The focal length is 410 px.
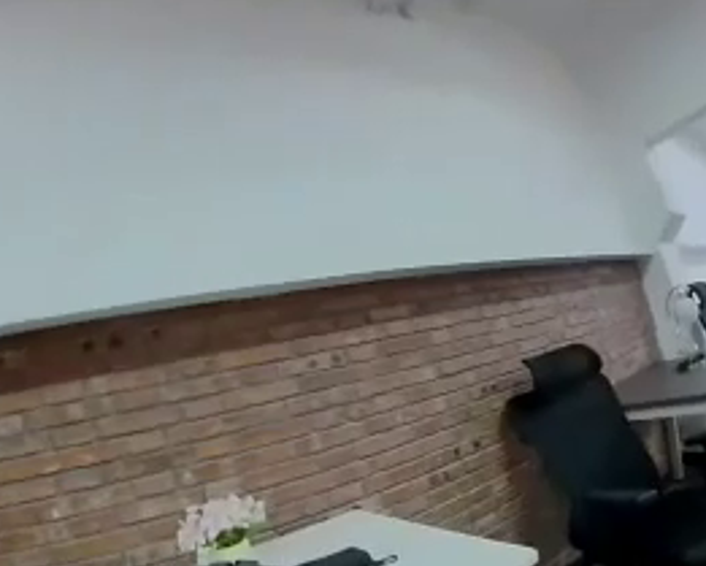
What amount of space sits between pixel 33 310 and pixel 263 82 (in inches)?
43.72

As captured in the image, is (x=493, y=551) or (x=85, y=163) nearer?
(x=493, y=551)

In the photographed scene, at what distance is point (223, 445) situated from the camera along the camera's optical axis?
1.011m

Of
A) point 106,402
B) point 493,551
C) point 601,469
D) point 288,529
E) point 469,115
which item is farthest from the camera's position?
point 469,115

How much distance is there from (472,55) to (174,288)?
7.206ft

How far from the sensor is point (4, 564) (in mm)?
596

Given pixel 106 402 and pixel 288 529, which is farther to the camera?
pixel 288 529

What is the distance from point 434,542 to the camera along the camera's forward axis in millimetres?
749

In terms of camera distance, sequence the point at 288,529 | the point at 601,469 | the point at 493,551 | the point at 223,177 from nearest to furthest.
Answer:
the point at 493,551
the point at 288,529
the point at 223,177
the point at 601,469

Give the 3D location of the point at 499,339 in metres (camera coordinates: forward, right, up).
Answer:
(1.724, 0.613, -0.222)

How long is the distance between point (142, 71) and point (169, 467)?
4.126ft

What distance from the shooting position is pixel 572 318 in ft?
6.833

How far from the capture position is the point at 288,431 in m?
1.122

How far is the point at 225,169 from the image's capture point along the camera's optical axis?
1.195 m

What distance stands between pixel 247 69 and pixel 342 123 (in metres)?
0.396

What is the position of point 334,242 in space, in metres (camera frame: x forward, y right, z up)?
(1.288, -0.056, 0.126)

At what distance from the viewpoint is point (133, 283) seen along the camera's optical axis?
3.027ft

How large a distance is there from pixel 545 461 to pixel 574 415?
0.825 ft

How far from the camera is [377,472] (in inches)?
48.03

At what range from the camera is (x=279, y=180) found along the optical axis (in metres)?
1.279

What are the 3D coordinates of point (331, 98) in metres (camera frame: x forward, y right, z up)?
(1.559, -0.060, 0.706)

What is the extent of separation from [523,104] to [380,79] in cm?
108.1

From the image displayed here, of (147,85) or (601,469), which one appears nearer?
(147,85)
